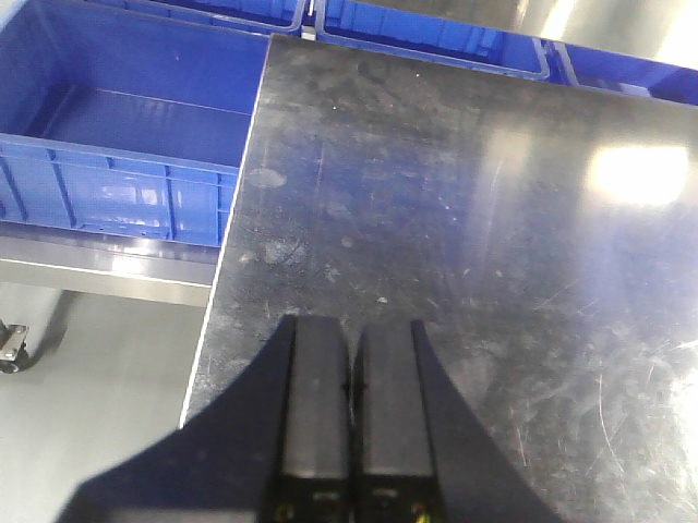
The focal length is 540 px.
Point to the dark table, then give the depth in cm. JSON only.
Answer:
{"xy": [458, 218], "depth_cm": 34.9}

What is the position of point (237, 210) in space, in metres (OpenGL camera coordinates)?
(-0.059, 0.016, -0.318)

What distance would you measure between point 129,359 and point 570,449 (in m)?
0.980

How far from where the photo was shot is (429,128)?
15.83 inches

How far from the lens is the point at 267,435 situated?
0.252ft

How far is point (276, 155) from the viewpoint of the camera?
35.5 cm

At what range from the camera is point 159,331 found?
3.683 ft

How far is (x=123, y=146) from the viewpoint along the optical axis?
2.724 ft

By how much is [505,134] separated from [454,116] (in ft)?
0.136

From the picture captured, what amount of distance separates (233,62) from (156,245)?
12.51 inches

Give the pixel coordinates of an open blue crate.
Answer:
(120, 142)

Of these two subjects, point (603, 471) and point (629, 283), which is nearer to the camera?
point (603, 471)

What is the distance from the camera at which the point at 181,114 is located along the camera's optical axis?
88.9 cm

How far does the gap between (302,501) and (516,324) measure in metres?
0.249

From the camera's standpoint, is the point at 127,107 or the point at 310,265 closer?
the point at 310,265

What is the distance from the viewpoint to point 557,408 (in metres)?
0.273

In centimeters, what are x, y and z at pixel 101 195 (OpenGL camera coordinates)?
(-29.1, 5.2, -67.1)

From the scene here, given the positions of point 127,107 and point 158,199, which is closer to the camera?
point 158,199

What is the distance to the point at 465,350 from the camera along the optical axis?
0.285 meters
